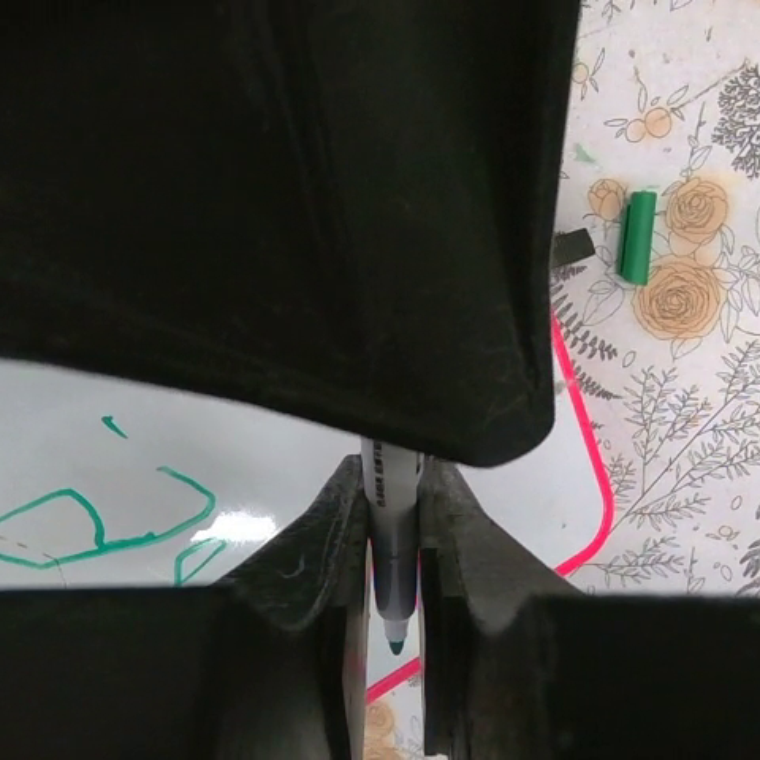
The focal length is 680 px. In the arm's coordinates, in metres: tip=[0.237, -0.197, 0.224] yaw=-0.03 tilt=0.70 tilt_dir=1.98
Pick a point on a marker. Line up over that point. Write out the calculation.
Marker: pixel (390, 466)
Going straight down, the gripper lands at: (552, 326)
Error right in the picture ≈ 0.012 m (measured parallel to the ground, though from here the point appears left of the landing spot)
Error up in the picture ≈ 0.016 m (measured parallel to the ground, though from here the point appears below the landing spot)
Picture right, in the arm's axes = (cos(yaw), sin(yaw)) = (cos(-0.03), sin(-0.03)) = (1.000, -0.030)
Picture up, in the arm's axes = (-sin(yaw), cos(yaw)) = (0.030, 1.000)
Move = error right × picture right + error up × picture up = 0.012 × (1.000, -0.030) + 0.016 × (0.030, 1.000) = (0.012, 0.016) m
New position = tip + move = (0.237, -0.197) + (0.012, 0.016) = (0.249, -0.181) m
Length of the move = √(0.012² + 0.016²) = 0.02000 m
Already lined up (within 0.02 m)? 0.02000 ≥ 0.02, so no
